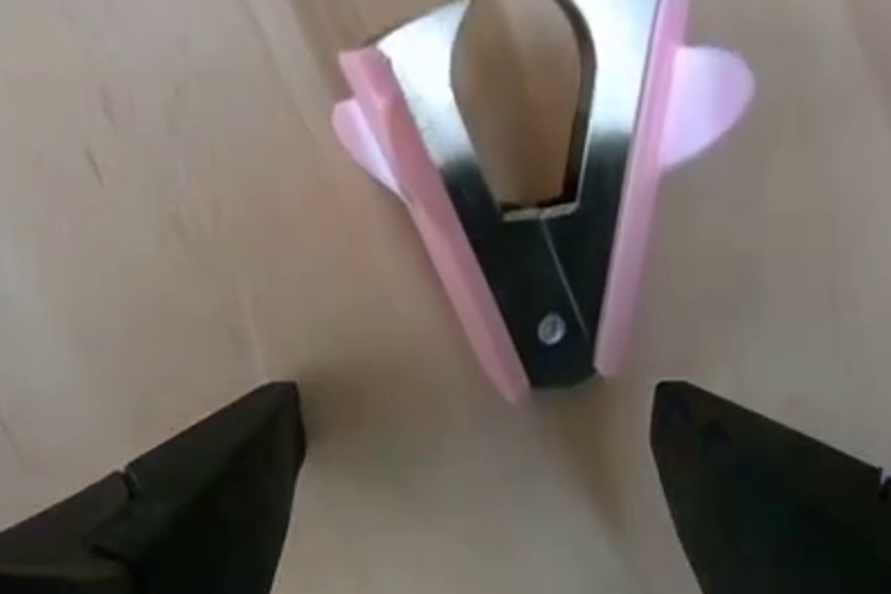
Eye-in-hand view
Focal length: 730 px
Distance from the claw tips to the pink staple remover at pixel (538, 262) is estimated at 3.0 centimetres.
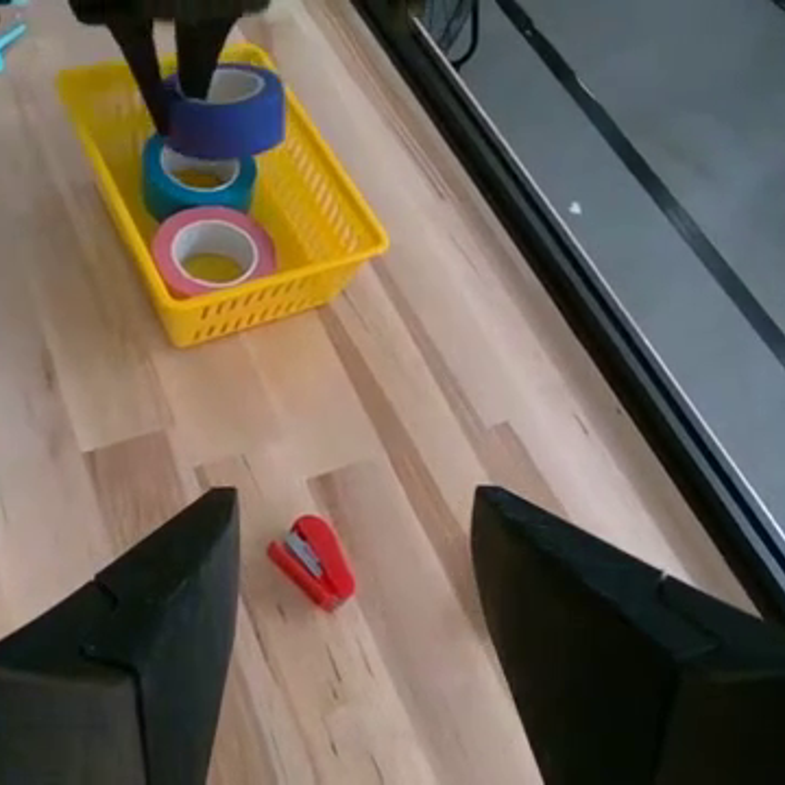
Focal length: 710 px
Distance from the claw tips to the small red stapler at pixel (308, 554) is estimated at 19.4 centimetres.
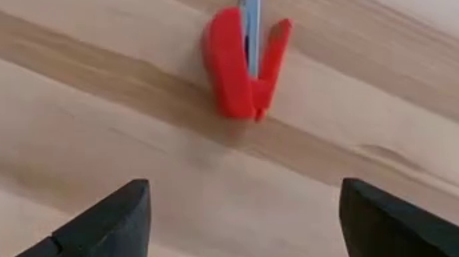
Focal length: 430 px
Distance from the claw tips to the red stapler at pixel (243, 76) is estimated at 5.7 centimetres.
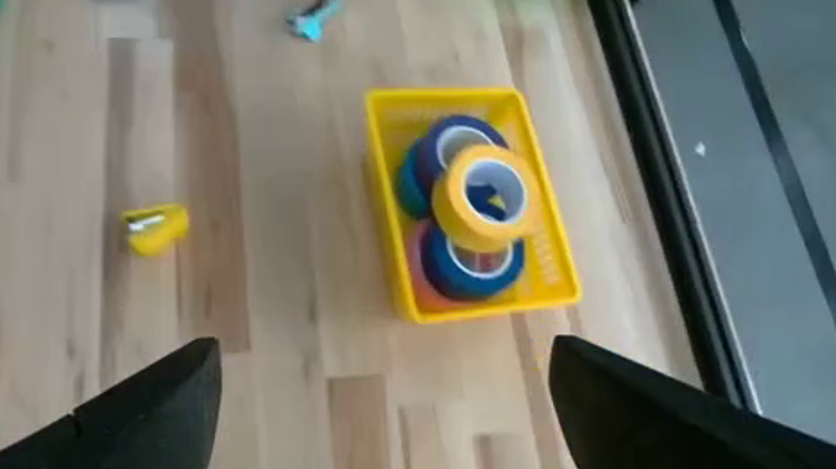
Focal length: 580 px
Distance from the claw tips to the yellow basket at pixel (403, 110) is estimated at 30.3 centimetres.
